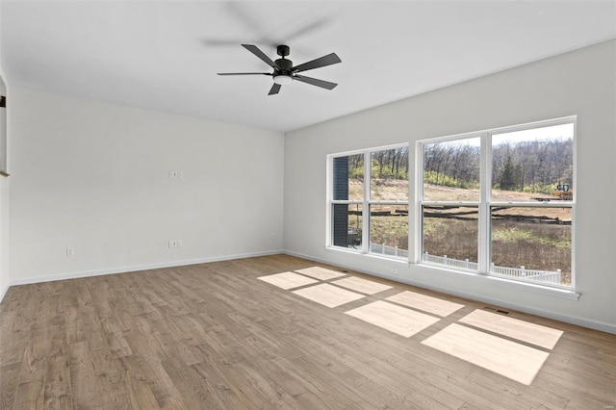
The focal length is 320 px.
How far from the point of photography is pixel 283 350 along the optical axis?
268 cm

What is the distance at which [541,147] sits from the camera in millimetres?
3605

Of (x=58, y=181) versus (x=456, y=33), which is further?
(x=58, y=181)

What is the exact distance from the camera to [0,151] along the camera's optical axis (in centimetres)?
393

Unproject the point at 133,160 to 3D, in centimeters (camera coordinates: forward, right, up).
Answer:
(548, -302, 77)

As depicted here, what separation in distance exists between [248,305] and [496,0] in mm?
3795

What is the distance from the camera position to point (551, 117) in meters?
3.41

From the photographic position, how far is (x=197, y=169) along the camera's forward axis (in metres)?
6.19

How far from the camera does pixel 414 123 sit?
473cm

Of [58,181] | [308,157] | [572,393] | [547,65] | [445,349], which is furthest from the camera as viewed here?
[308,157]

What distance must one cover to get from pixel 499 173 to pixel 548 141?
0.60 m

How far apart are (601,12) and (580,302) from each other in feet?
8.74

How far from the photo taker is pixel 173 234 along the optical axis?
5.91 m

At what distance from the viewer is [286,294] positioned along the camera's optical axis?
423 cm

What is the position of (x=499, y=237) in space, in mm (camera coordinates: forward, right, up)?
(3953, 2382, -402)

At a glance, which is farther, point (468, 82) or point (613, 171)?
point (468, 82)

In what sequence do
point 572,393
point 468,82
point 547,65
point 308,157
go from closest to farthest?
point 572,393 → point 547,65 → point 468,82 → point 308,157

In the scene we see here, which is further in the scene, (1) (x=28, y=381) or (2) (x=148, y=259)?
(2) (x=148, y=259)

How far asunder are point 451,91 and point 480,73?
1.50 ft

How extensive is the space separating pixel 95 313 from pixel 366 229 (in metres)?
4.10

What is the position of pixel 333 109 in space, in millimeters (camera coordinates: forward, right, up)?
(5457, 439, 1648)

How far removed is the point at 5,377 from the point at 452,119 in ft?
16.8

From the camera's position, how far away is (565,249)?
3.42 metres
